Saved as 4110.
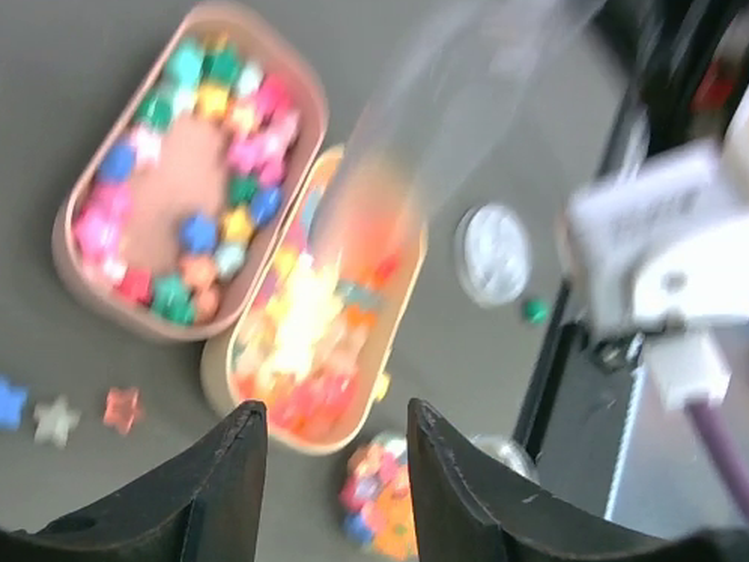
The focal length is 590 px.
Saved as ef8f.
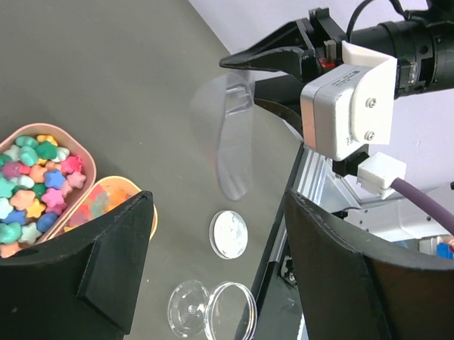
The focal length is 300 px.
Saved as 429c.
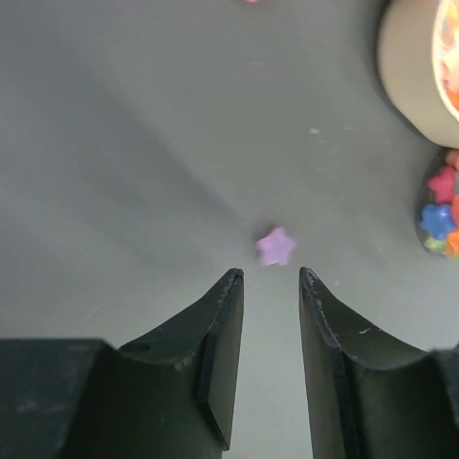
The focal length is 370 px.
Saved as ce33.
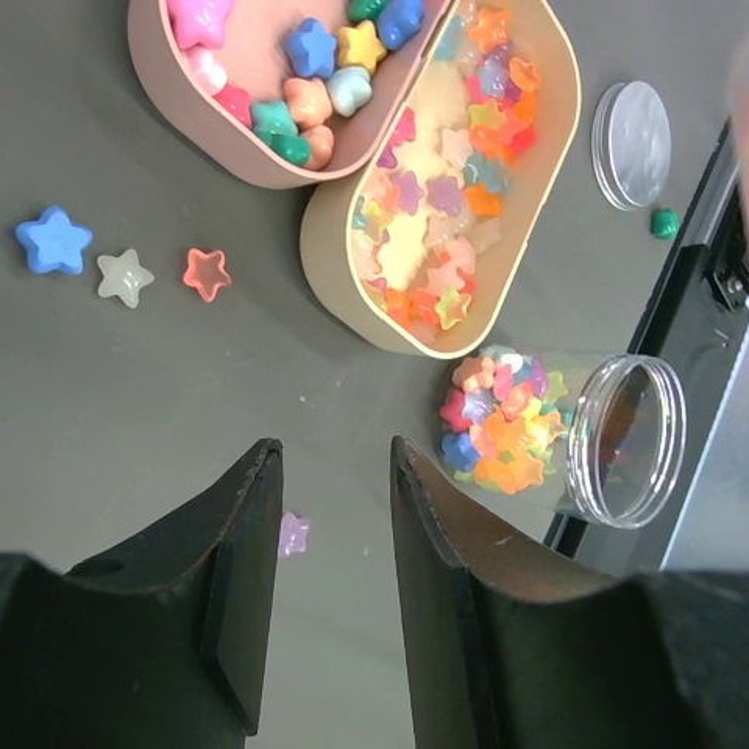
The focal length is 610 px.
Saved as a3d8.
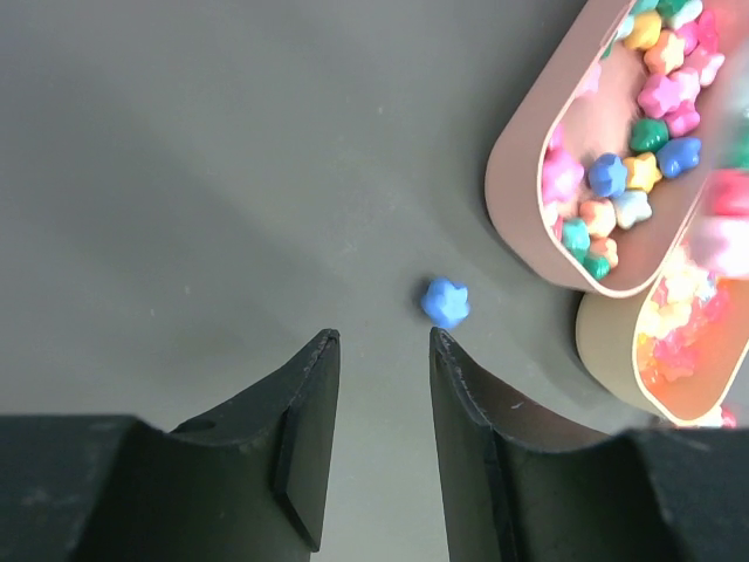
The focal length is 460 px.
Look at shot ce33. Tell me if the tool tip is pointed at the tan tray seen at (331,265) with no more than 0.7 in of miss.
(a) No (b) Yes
a
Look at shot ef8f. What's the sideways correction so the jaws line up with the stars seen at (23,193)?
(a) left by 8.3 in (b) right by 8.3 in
a
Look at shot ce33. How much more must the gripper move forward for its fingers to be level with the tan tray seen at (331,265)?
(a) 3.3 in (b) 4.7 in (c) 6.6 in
b
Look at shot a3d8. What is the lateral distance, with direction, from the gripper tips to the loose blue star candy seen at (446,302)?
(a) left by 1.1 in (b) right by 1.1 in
b
